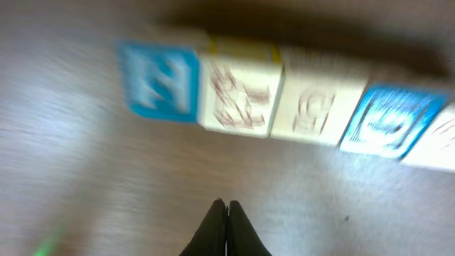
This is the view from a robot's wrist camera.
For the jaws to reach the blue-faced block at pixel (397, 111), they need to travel 2.5 inches to the right, 1.6 inches up and 0.3 inches forward.
